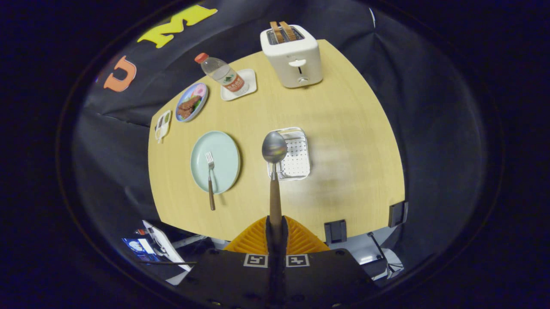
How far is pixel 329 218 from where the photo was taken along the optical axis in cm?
28.4

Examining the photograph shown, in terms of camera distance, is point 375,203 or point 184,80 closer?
point 375,203

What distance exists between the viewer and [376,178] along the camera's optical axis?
0.266 m

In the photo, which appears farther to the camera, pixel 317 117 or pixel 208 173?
pixel 208 173

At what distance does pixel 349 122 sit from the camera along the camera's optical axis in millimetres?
302

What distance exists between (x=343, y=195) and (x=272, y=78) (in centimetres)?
44.0

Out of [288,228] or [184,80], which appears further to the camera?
[184,80]

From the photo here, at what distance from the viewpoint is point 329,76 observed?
12.89 inches

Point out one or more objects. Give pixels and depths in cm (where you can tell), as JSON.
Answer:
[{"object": "plate", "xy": [223, 150], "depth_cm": 38.7}, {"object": "spoon", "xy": [274, 171]}, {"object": "fork", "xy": [209, 180], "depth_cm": 36.2}]

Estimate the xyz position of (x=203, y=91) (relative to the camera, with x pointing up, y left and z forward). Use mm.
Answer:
(317, 317, 455)

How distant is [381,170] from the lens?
0.263 metres

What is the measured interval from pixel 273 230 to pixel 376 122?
0.356 meters

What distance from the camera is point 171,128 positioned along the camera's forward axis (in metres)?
0.517

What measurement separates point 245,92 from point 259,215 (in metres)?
0.428

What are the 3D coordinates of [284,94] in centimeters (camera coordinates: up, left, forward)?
(20.6, -1.6, 36.1)

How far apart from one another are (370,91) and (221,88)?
1.658ft

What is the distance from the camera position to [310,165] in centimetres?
31.4

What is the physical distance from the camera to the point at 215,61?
22.4 centimetres
